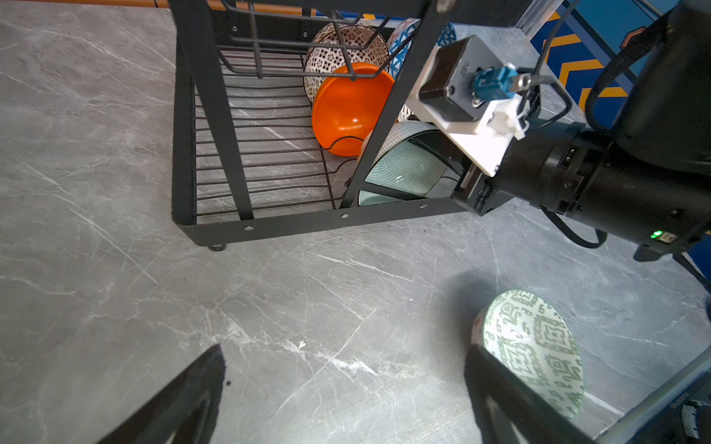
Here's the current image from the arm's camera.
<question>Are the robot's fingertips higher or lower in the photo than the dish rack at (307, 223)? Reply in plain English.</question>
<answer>In the photo, the robot's fingertips appear lower than the dish rack at (307, 223).</answer>
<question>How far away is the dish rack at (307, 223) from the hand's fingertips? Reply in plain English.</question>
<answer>The straight-line distance between the gripper tips and the dish rack at (307, 223) is 18.6 cm.</answer>
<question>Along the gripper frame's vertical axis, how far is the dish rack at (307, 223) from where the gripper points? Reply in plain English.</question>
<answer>The up/down move of the end effector in its own frame that lines it up with the dish rack at (307, 223) is 3.9 cm down.</answer>
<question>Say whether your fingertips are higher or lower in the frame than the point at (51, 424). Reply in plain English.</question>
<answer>In the frame, the fingertips appear higher than the point at (51, 424).</answer>
